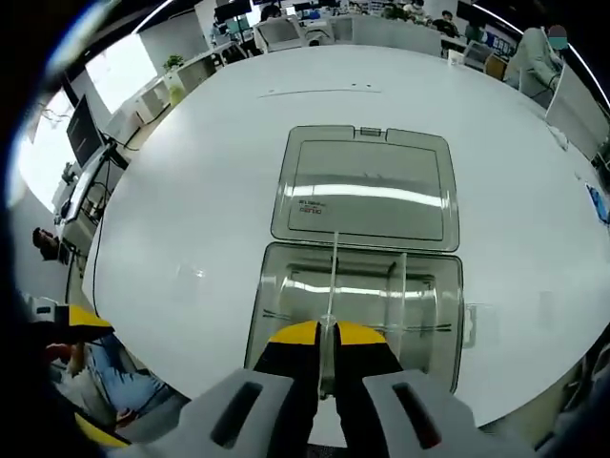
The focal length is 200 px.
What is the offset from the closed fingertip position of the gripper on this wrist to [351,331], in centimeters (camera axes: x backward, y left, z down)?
(3.6, -0.4, -0.5)

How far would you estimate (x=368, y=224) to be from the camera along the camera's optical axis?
163 mm

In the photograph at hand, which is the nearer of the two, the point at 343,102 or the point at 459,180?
the point at 459,180

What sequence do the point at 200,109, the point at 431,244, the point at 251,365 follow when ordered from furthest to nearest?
the point at 200,109 > the point at 431,244 > the point at 251,365

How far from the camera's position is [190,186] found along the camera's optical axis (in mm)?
278

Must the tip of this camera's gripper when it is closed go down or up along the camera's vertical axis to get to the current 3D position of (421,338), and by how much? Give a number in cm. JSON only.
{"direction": "down", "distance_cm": 4.3}

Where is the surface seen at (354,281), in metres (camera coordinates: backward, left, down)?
(-0.185, -0.032, 0.046)

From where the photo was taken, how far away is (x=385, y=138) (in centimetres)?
17.4

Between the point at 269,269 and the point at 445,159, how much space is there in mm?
194

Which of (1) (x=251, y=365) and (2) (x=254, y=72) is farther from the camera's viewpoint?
(2) (x=254, y=72)

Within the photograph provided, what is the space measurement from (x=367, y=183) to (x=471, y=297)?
0.530 feet

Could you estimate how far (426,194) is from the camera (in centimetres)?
16.1

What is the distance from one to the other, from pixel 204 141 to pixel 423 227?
41.8cm

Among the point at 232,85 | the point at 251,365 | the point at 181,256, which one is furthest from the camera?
the point at 232,85

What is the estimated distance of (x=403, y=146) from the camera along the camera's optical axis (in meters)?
0.171

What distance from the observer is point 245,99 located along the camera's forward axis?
0.402 meters

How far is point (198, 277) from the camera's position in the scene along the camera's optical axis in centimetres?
20.5

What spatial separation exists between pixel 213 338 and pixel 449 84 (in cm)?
77.9

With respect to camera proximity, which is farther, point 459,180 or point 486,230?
point 459,180

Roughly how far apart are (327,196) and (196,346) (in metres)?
0.217

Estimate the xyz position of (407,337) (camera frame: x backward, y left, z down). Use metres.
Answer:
(-0.154, -0.080, 0.096)

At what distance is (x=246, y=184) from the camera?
258 mm

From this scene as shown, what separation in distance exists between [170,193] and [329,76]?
1.521 ft

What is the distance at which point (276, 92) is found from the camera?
394mm

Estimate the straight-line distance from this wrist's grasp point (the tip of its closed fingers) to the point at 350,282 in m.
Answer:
0.060

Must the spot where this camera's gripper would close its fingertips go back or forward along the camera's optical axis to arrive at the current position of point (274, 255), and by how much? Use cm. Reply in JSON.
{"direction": "forward", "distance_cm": 3.4}

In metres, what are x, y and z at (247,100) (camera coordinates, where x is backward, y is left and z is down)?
(-0.397, 0.182, -0.326)
